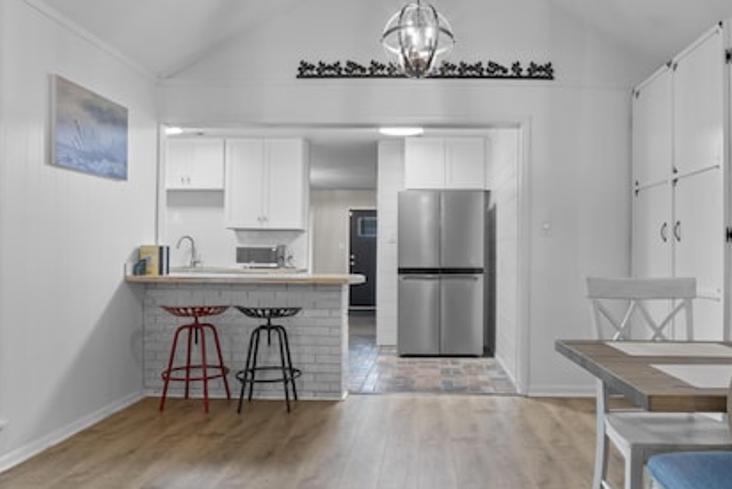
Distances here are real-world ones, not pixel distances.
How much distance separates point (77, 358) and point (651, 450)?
321cm

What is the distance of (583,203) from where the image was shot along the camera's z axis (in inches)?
186

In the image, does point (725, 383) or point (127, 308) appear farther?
point (127, 308)

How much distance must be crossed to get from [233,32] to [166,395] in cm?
261

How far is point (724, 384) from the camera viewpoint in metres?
1.56

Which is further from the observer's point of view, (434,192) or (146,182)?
(434,192)

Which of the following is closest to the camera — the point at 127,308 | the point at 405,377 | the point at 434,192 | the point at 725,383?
the point at 725,383

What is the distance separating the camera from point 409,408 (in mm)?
4378

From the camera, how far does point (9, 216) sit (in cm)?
330

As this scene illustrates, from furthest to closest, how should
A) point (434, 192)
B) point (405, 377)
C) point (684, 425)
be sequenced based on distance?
point (434, 192) → point (405, 377) → point (684, 425)

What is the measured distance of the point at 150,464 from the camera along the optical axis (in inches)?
129

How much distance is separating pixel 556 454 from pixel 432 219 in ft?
11.6

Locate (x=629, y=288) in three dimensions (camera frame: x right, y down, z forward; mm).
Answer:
(1133, 190, 2729)

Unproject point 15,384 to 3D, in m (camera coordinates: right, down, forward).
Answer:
(-1.70, 0.68, 3.37)

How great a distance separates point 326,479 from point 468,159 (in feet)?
14.3

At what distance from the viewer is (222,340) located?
4.79 metres

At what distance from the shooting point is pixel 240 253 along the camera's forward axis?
7372 millimetres

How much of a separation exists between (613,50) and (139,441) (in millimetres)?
4058

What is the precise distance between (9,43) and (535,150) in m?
3.27

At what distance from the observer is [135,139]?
4.64 m

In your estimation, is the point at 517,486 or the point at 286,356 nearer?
the point at 517,486

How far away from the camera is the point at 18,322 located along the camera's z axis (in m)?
3.38

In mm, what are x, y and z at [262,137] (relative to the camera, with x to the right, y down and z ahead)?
(-1099, -1145, 7184)
